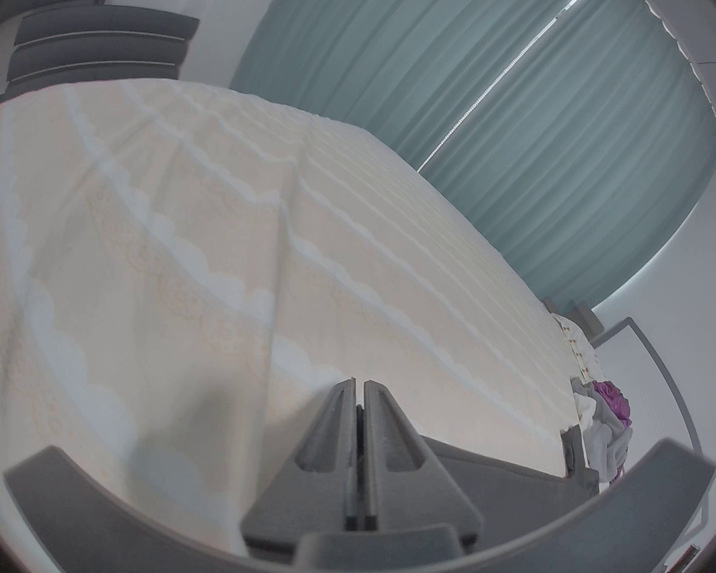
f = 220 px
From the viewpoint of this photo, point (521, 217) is one thousand one hundred thirty-seven millimetres away.
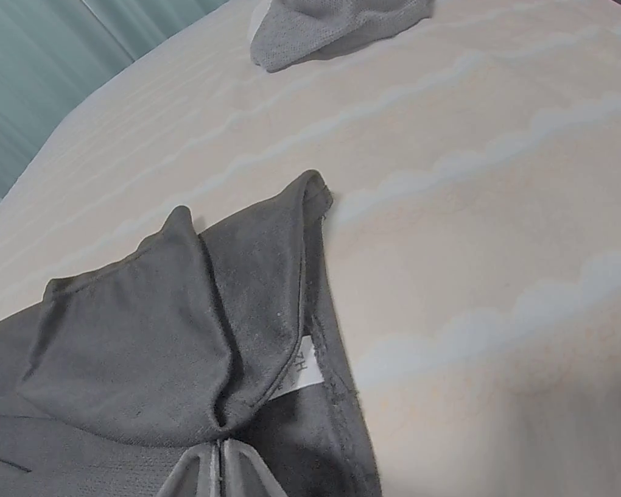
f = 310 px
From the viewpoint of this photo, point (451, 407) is ninety-five millimetres away.
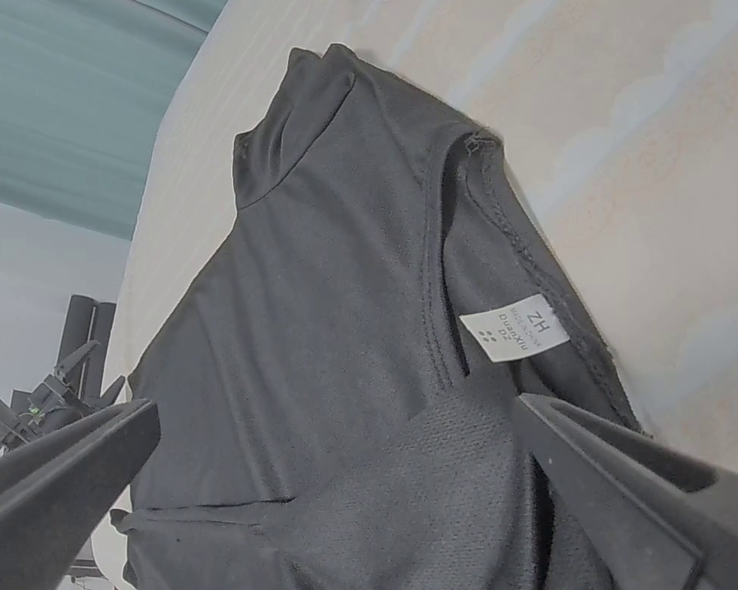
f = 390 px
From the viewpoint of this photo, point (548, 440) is eighty-seven millimetres away.
